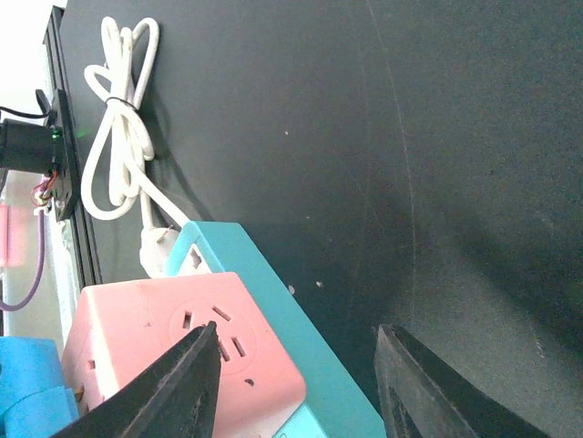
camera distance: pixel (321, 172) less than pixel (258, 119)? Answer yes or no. yes
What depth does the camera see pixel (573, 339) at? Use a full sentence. Seen from the camera, pixel (573, 339) lies at a depth of 0.099 m.
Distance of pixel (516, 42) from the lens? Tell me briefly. Judging by eye, pixel (516, 42) is 0.113 m from the camera.
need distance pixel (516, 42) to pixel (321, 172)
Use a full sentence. Pixel (321, 172) lies at a distance from pixel (516, 42) of about 0.086 m.
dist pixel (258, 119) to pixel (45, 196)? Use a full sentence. Pixel (45, 196) lies at a distance from pixel (258, 119) of about 0.435 m.
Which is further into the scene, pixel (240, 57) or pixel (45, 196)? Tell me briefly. For pixel (240, 57) versus pixel (45, 196), the deeper object is pixel (45, 196).
